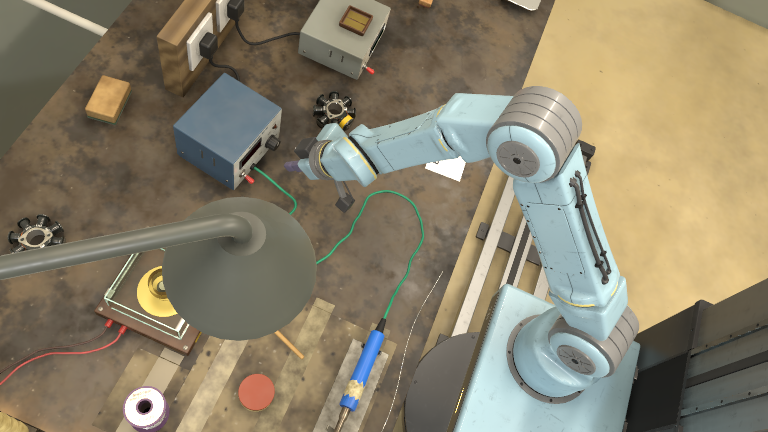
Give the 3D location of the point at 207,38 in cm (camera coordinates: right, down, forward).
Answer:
(-33.1, -33.3, 125.5)

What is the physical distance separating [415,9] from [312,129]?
42.0cm

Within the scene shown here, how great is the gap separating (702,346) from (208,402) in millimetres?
810

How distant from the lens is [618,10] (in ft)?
9.144

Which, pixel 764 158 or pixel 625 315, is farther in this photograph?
pixel 764 158

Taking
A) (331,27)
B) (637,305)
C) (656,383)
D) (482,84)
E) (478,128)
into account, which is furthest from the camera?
(637,305)

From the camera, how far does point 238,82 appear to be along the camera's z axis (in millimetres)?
1239

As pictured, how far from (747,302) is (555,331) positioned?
0.293m

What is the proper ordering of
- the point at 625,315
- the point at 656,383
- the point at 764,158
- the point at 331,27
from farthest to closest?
1. the point at 764,158
2. the point at 331,27
3. the point at 656,383
4. the point at 625,315

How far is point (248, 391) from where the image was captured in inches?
42.86

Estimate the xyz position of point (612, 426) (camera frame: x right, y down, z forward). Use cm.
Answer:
(41.4, 38.2, 121.2)

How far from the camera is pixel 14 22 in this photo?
178.3 cm

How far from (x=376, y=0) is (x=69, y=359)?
38.94 inches

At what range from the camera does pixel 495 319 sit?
125.9 centimetres

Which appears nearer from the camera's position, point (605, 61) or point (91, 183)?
point (91, 183)

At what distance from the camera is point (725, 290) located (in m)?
2.294

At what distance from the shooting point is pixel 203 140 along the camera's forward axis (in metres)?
1.173

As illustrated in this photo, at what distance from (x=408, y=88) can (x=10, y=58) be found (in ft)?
3.784

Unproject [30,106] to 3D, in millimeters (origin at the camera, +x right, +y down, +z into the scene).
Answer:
(-1069, -331, 2022)

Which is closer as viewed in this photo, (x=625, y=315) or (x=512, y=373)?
(x=625, y=315)

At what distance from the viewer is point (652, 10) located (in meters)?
2.828

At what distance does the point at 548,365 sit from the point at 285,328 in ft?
1.495

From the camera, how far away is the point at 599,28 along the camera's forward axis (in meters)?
2.720
